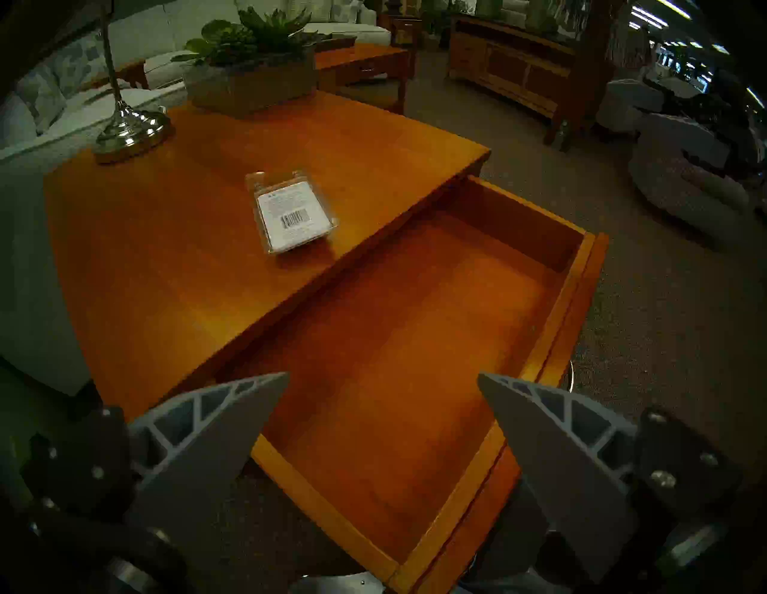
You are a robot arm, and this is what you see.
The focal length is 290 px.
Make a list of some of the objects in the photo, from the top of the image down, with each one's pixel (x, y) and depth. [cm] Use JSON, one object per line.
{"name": "wooden side table", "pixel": [395, 23], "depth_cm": 257.8}
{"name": "green plant", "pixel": [222, 42], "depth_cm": 39.6}
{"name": "wooden side table", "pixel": [336, 69], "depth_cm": 138.5}
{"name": "wooden tv console", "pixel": [532, 70], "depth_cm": 205.8}
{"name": "rectangular planter box", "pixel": [240, 90], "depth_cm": 44.3}
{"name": "white sofa", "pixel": [619, 111], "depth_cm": 196.0}
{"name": "silver lamp", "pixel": [130, 132], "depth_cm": 37.7}
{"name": "clear plastic package", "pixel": [290, 212], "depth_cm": 28.0}
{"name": "wooden side table", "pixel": [433, 275], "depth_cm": 40.3}

